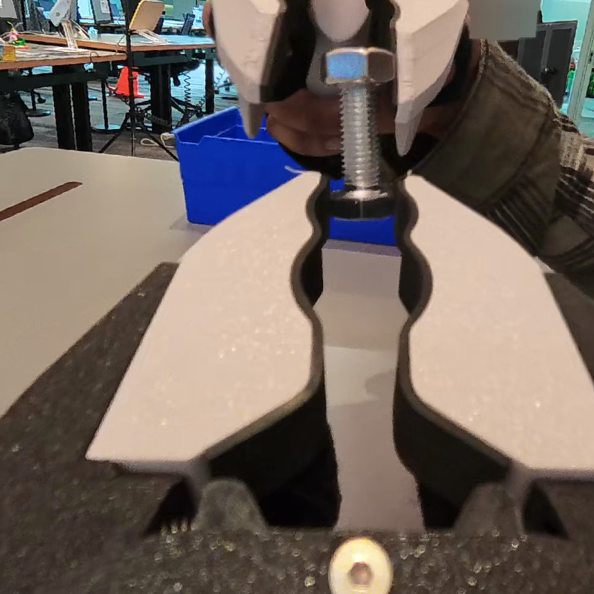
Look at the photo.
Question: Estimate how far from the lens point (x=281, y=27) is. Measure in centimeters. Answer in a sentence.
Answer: The camera is separated from point (x=281, y=27) by 12.2cm.

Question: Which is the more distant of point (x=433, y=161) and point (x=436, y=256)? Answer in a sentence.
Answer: Comparing point (x=436, y=256) and point (x=433, y=161), the more distant object is point (x=433, y=161).

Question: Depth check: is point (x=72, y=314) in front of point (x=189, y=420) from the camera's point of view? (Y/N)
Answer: N

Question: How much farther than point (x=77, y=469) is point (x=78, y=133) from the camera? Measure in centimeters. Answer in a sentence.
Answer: Relative to point (x=77, y=469), point (x=78, y=133) is further back by 332.2cm.

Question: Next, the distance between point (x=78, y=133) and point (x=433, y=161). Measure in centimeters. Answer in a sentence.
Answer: The vector from point (x=78, y=133) to point (x=433, y=161) has a length of 357.2cm.

